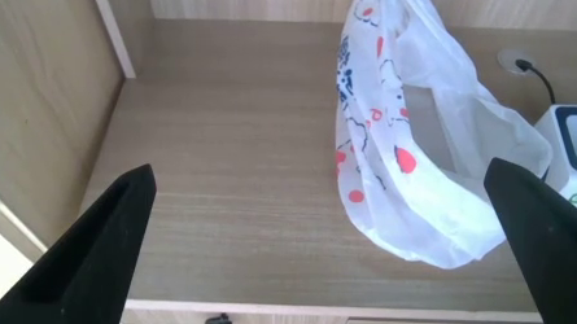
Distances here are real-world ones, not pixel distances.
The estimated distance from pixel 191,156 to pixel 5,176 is 196mm.
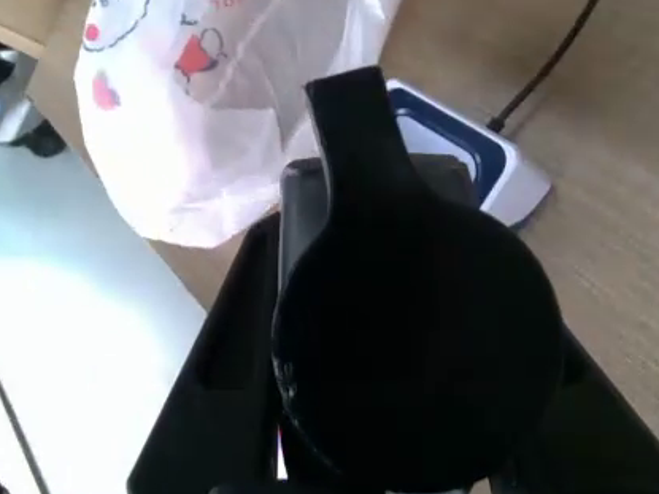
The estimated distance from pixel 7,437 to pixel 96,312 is 614mm.
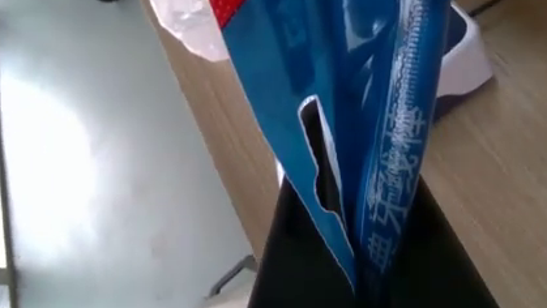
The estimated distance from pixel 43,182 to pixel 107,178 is 373mm.
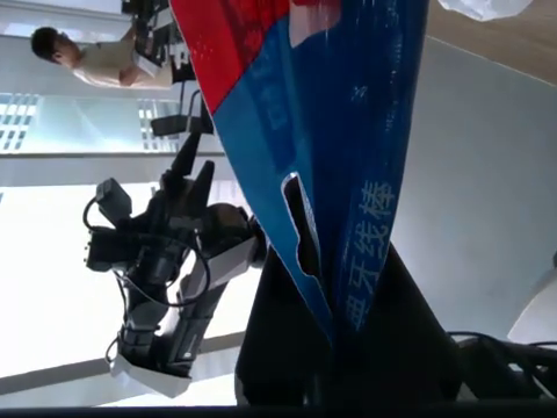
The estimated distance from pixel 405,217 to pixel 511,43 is 1312mm.
